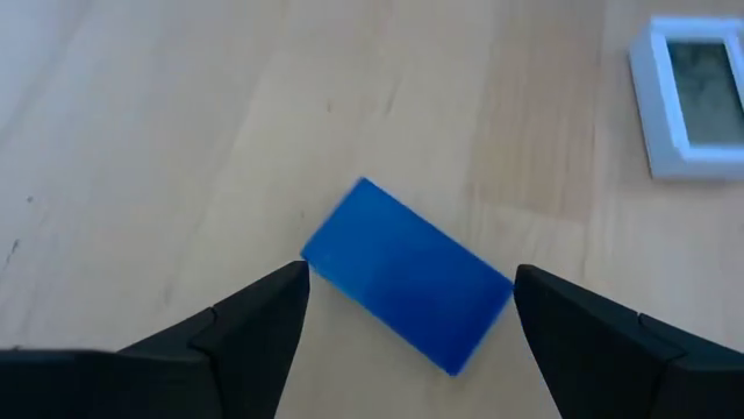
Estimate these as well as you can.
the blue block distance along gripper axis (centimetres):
1.0
